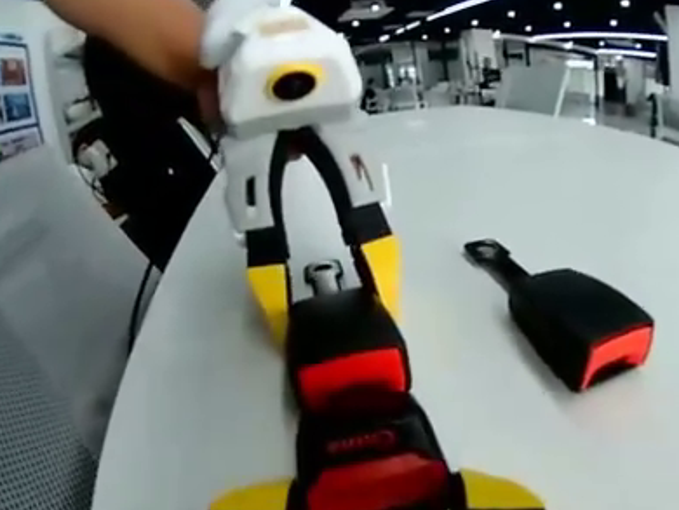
What's the camera's distance to the point at x=566, y=389? It's roughly 134 millimetres from the lens.
How far is it from the point at x=93, y=249 over to the point at x=652, y=308? Estimated: 427 millimetres.
Need to know if the point at x=93, y=249 is further from the camera than the point at x=516, y=268. Yes.
Of the two, the point at x=335, y=126 and the point at x=605, y=214, which one is farther back? I think the point at x=605, y=214.
i need the depth for the point at x=652, y=308 Looks like 166 millimetres.
